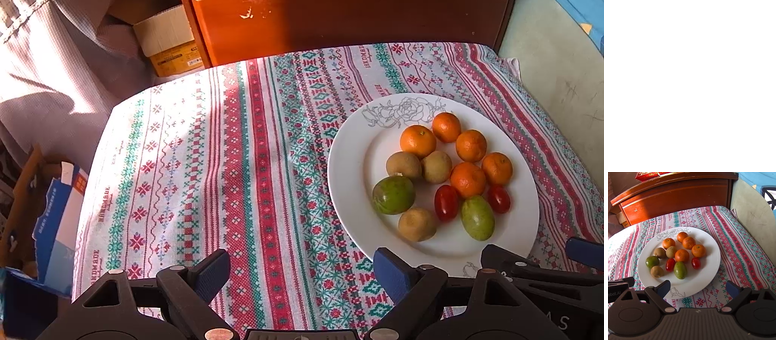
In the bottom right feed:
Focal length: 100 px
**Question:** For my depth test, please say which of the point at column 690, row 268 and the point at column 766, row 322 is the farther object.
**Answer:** the point at column 690, row 268

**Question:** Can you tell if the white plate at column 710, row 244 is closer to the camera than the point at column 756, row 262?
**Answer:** nope

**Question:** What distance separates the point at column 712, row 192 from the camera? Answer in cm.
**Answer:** 29.8 centimetres

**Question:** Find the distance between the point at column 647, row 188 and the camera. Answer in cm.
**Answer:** 24.5 centimetres

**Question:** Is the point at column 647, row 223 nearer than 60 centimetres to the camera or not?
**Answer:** yep

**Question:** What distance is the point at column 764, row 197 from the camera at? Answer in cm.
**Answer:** 14.6 centimetres

